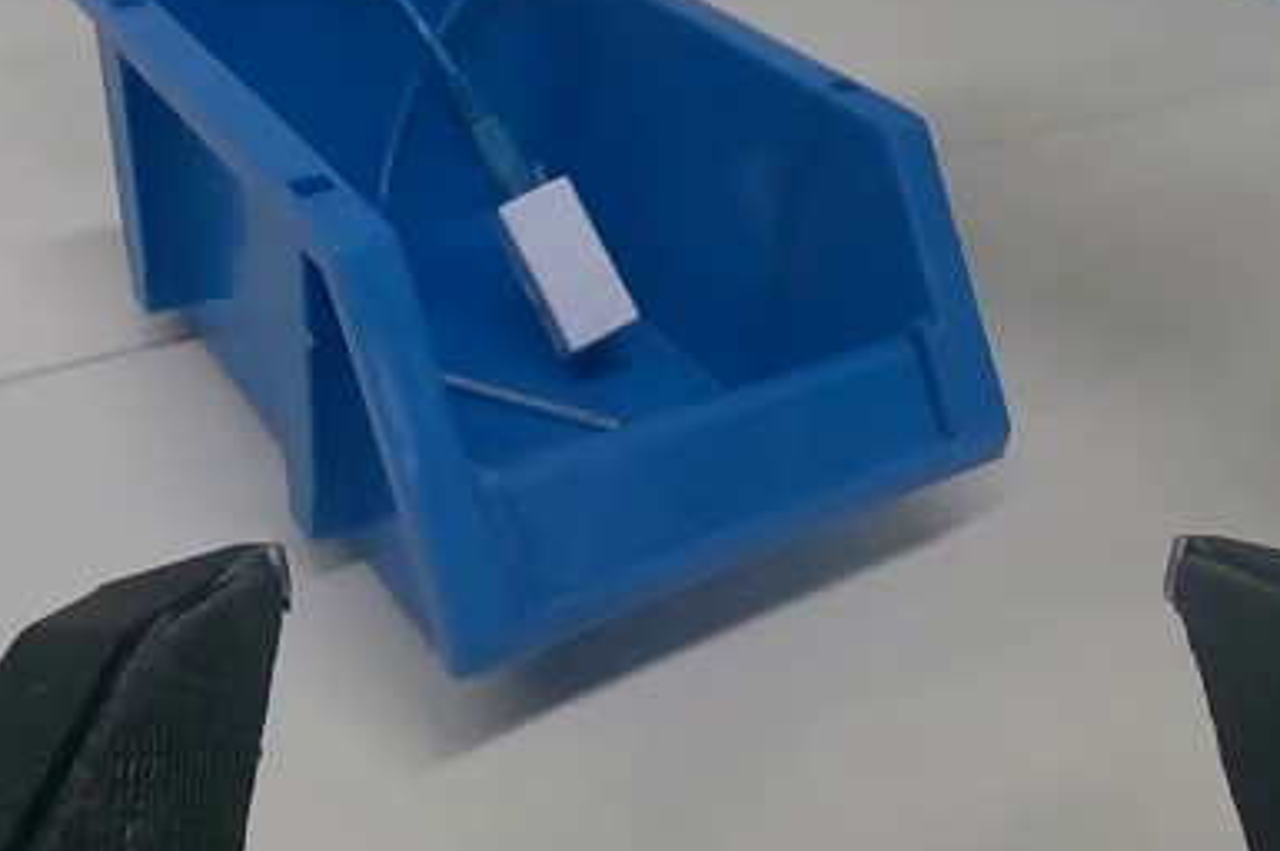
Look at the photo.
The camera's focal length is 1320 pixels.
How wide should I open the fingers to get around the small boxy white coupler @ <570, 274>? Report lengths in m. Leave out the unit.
0.018
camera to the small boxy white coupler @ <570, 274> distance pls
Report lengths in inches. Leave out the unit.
10.9
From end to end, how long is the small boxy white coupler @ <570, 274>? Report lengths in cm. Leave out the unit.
3.5
